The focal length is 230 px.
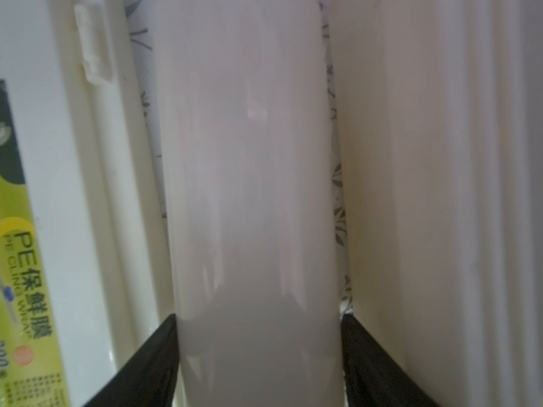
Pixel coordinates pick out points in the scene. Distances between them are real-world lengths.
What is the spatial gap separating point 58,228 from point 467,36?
15.2 cm

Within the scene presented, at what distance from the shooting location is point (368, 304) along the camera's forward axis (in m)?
0.116

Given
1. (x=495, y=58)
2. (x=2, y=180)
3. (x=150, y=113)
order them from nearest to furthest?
(x=495, y=58) < (x=2, y=180) < (x=150, y=113)

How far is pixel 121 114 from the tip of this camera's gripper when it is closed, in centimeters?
10.9

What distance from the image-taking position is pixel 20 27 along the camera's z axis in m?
0.083

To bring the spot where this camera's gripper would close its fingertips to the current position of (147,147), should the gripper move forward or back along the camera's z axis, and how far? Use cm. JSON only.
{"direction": "forward", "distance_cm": 1.8}

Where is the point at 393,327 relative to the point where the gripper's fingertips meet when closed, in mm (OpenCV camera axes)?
(54, -2, 1)

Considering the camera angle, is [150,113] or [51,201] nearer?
[51,201]

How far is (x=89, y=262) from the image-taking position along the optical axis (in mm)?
91

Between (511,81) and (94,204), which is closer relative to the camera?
(511,81)

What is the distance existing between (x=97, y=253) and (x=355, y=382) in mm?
110

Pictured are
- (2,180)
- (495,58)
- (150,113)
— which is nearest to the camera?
(495,58)

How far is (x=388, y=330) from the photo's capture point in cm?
10.0

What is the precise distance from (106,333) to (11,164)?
7.4 cm

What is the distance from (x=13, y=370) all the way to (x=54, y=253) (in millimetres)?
49

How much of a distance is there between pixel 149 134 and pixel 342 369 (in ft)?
0.435

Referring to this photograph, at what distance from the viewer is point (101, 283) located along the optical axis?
9.2cm

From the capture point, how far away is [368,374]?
0.073m

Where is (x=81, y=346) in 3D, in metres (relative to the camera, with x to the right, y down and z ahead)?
(-0.080, 0.056, 0.092)

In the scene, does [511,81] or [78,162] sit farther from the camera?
[78,162]

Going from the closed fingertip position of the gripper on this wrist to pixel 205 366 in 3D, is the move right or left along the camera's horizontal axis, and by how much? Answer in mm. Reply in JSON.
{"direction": "left", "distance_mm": 19}

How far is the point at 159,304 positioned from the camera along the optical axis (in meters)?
0.107

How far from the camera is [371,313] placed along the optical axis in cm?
11.4

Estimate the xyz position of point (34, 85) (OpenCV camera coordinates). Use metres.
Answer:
(-0.094, -0.043, 0.084)

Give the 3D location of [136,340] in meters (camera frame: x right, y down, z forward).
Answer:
(-0.063, 0.059, 0.103)

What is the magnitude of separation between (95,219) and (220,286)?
0.062 metres

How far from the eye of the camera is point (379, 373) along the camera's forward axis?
0.068 metres
